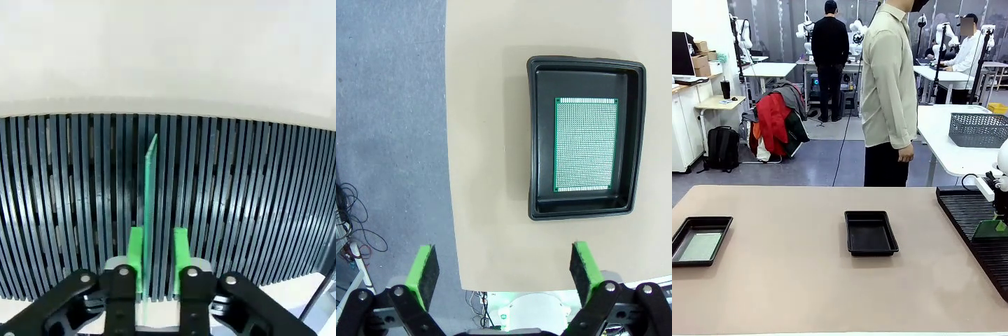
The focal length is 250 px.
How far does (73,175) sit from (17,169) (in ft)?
0.143

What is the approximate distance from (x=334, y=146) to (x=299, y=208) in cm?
7.5

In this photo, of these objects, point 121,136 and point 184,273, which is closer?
point 184,273

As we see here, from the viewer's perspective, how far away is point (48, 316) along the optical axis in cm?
7.2

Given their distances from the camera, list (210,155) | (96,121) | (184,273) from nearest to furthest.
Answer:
(184,273) → (96,121) → (210,155)

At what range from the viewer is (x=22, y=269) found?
190 millimetres

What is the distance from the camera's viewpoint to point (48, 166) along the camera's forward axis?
0.173 metres

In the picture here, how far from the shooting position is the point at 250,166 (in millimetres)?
205

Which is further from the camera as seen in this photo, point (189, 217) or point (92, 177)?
point (189, 217)

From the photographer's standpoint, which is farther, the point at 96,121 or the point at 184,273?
the point at 96,121

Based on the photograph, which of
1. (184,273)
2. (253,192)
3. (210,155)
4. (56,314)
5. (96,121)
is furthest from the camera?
(253,192)

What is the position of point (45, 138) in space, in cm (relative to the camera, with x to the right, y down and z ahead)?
(-8.8, -2.2, 16.5)

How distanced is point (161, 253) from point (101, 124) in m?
0.122

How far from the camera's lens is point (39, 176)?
0.171 metres

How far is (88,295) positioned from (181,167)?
12.3 cm

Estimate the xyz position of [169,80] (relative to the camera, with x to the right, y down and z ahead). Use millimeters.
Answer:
(1, -70, 191)

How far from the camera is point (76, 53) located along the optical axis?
0.171 m

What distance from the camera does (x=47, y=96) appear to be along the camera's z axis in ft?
0.574

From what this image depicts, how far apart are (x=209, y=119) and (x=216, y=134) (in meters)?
0.014

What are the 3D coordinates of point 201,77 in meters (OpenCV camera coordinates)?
(0.028, -0.074, 0.196)

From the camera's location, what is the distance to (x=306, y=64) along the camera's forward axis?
211mm

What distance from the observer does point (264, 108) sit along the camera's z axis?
0.215m

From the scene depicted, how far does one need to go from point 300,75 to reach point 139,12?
0.530ft
